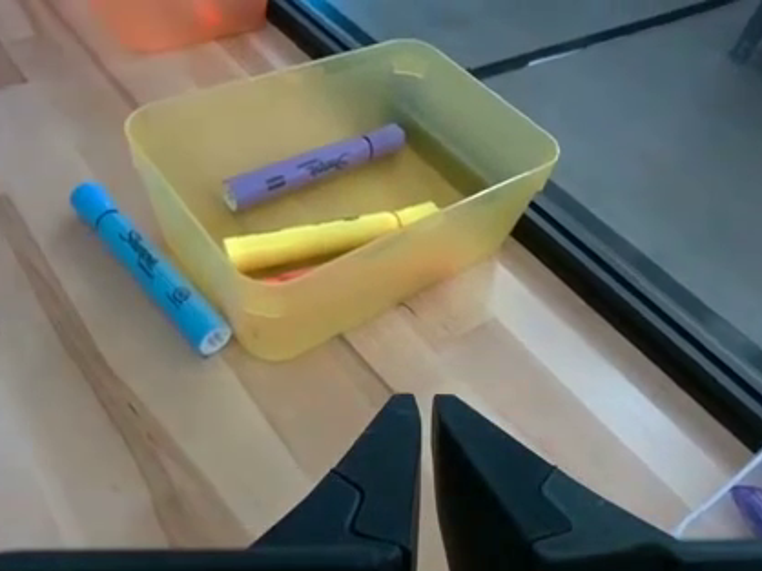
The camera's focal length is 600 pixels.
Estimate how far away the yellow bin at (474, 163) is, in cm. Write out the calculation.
Physical span ≈ 13.5 cm
Edge pixels: (298, 66), (411, 293)
Span in the image = √((411 - 298)² + (293 - 66)²) = 254 px
Distance = focal length · physical span / span in the image = 600 · 13.5 / 254 = 31.9 cm
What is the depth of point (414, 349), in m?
0.294
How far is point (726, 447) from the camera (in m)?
0.283
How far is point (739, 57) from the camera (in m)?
2.466
